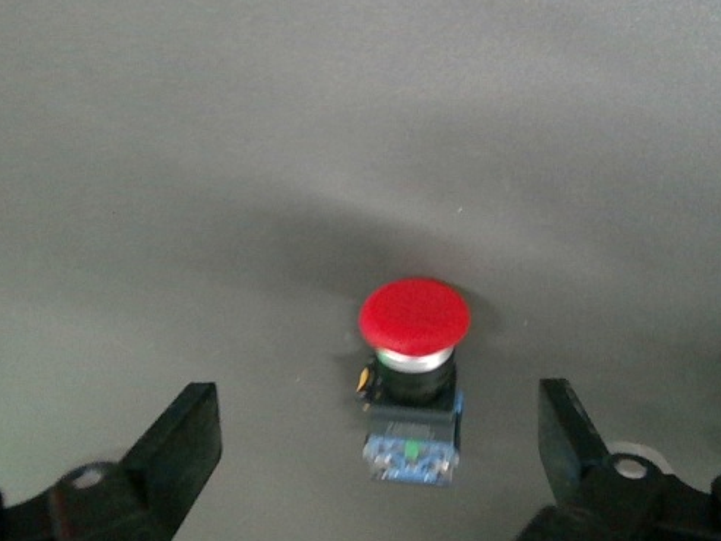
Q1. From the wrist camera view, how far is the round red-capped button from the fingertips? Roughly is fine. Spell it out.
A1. four centimetres

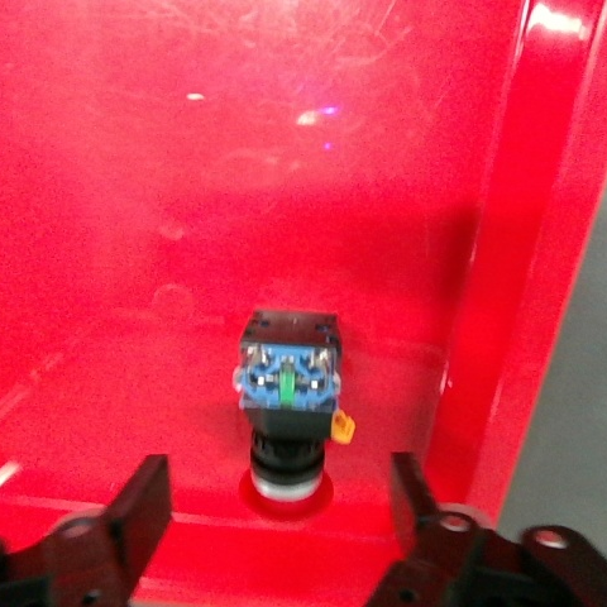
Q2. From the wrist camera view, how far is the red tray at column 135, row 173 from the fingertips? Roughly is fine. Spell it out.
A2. twelve centimetres

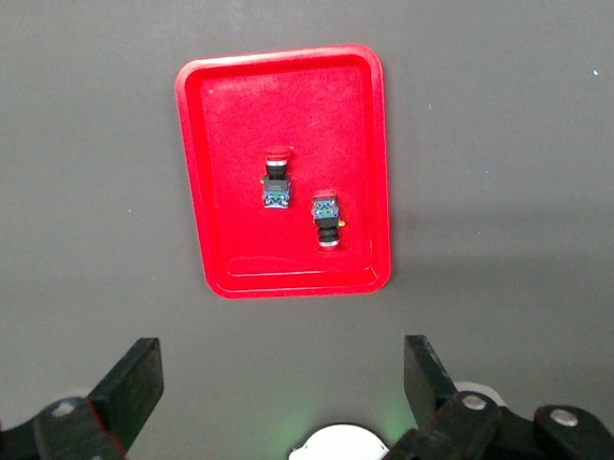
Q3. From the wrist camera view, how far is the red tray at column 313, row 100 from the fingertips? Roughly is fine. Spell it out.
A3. forty-four centimetres

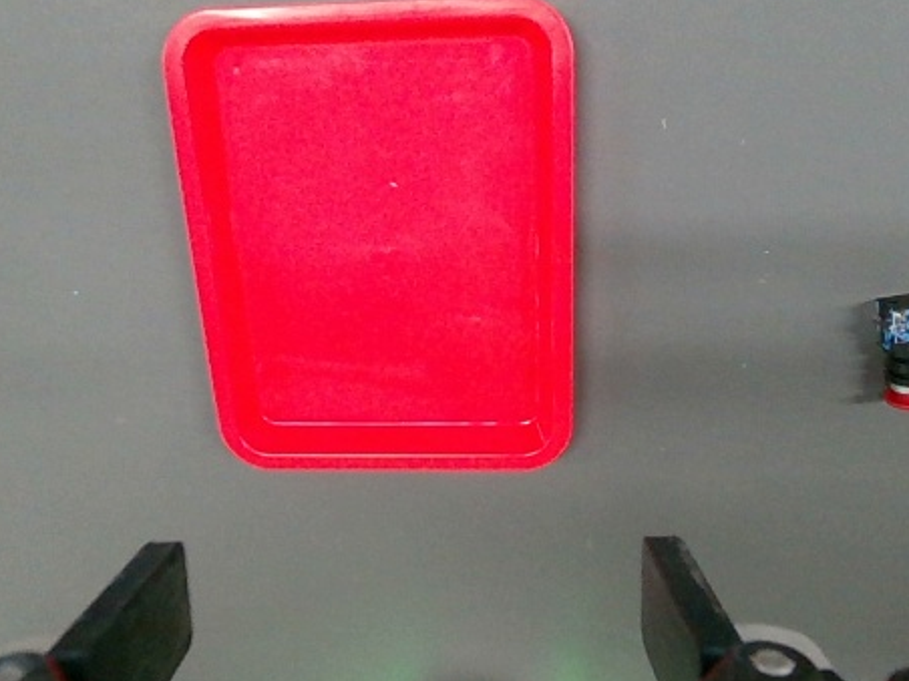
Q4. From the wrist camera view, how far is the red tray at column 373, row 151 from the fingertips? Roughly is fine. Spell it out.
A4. forty-one centimetres

